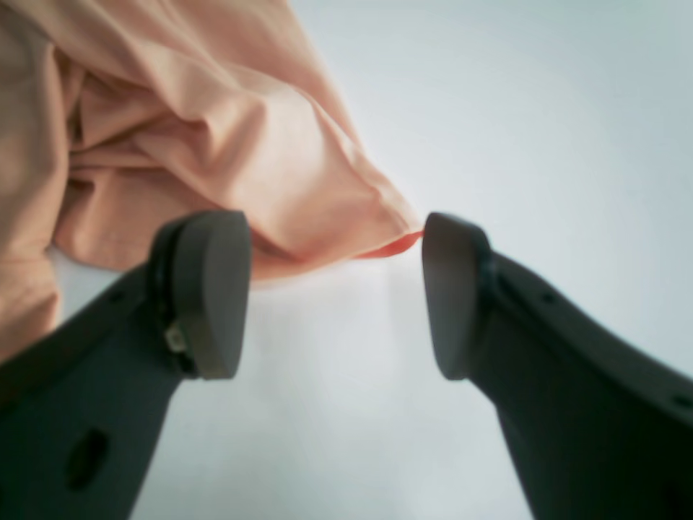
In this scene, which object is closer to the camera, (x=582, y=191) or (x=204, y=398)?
(x=204, y=398)

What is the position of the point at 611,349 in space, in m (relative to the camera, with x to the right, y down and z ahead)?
(0.041, 0.014, 0.063)

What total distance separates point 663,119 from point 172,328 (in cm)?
31.4

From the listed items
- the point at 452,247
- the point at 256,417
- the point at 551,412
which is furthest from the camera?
the point at 256,417

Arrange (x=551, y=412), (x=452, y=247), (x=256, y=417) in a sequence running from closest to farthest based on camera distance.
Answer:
(x=551, y=412) → (x=452, y=247) → (x=256, y=417)

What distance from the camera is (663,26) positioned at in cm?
28.9

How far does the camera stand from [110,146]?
194 millimetres

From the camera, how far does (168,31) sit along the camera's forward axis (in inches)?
7.79

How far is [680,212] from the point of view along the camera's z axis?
0.763 feet

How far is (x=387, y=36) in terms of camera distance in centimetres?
25.9

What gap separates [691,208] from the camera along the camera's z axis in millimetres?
234

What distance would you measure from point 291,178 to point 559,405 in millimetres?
157

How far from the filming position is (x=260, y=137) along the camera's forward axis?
0.601 ft

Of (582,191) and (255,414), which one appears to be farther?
(582,191)

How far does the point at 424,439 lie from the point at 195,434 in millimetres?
98

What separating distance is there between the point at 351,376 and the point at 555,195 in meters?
0.15

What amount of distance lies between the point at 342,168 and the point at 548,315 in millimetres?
148

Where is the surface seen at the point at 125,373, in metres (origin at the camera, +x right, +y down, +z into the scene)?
(-0.041, 0.021, 0.071)

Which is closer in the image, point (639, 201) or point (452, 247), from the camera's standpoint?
point (452, 247)

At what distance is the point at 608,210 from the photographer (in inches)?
8.96

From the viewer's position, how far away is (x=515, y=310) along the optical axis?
0.08m

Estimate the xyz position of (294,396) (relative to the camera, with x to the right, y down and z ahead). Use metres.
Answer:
(-0.023, 0.060, 0.173)

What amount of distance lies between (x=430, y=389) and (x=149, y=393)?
132 mm
